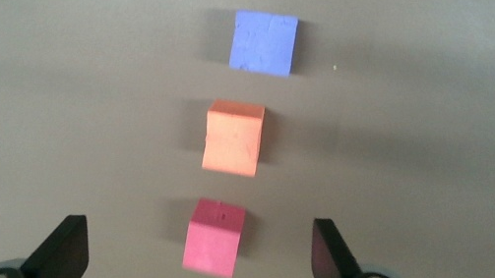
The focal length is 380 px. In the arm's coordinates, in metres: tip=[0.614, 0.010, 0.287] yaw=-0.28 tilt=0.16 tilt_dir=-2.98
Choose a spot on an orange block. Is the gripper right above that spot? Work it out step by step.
Orange block: at (233, 123)
Where the gripper would land: (247, 120)
Offset right in the picture ~ -0.015 m
Offset up in the picture ~ -0.003 m
Picture right, in the arm's axes = (cos(yaw), sin(yaw)) = (cos(-0.28), sin(-0.28)) = (0.961, -0.276)
Picture up, in the arm's axes = (-sin(yaw), cos(yaw)) = (0.276, 0.961)
Move = offset right * picture right + offset up * picture up = -0.015 * (0.961, -0.276) + (-0.003) * (0.276, 0.961) = (-0.015, 0.001) m
Goal = tip + move = (0.614, 0.010) + (-0.015, 0.001) = (0.599, 0.011) m
Length of the move = sqrt((-0.015)**2 + 0.001**2) = 0.015 m
Lined up (within 0.02 m)? 0.015 < 0.02, so yes
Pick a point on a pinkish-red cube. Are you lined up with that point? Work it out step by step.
Pinkish-red cube: at (216, 226)
Where the gripper would land: (247, 120)
Offset right in the picture ~ -0.039 m
Offset up in the picture ~ -0.129 m
Picture right, in the arm's axes = (cos(yaw), sin(yaw)) = (cos(-0.28), sin(-0.28)) = (0.961, -0.276)
Picture up, in the arm's axes = (-sin(yaw), cos(yaw)) = (0.276, 0.961)
Move = offset right * picture right + offset up * picture up = -0.039 * (0.961, -0.276) + (-0.129) * (0.276, 0.961) = (-0.073, -0.113) m
Goal = tip + move = (0.614, 0.010) + (-0.073, -0.113) = (0.541, -0.103) m
Length of the move = sqrt((-0.073)**2 + (-0.113)**2) = 0.135 m
Lined up (within 0.02 m)? 0.135 >= 0.02, so no
